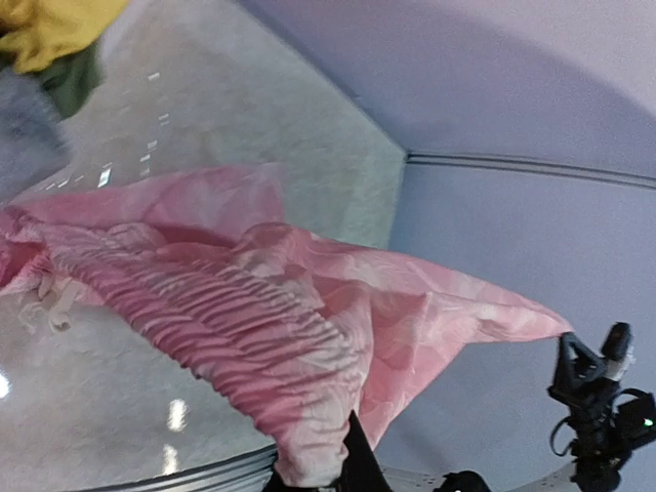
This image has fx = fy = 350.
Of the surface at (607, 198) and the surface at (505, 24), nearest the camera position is the surface at (505, 24).
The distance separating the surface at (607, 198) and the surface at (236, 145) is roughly 31.1 in.
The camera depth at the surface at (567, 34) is 12.6 in.
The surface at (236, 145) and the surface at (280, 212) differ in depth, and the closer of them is the surface at (236, 145).
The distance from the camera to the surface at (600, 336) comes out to 22.5 in.
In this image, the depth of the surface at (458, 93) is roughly 21.9 in.
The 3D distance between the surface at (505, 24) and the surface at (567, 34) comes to 3.4 in.
